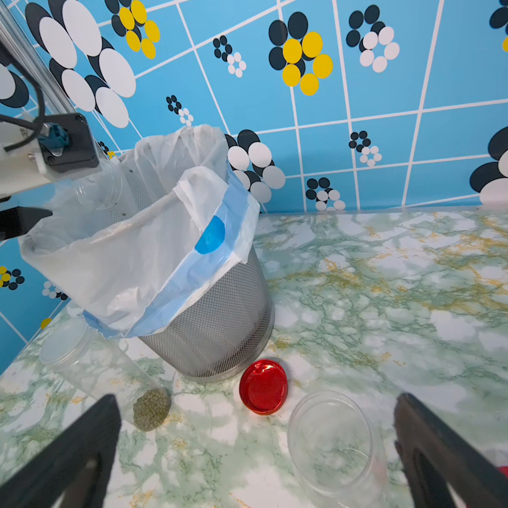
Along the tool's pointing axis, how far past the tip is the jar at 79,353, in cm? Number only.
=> 15.7
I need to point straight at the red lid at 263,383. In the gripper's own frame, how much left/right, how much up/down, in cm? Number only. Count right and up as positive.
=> 1.7, -23.3
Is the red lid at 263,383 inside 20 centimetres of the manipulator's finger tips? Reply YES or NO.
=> NO
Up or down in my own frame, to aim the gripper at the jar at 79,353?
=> down
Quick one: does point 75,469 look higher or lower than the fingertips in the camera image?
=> lower
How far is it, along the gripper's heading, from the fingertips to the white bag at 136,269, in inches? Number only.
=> 5.9
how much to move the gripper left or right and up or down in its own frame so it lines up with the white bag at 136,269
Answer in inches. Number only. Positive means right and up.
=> -4.0, -1.5
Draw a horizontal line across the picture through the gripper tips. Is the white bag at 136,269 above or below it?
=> above
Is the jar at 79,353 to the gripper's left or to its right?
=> left
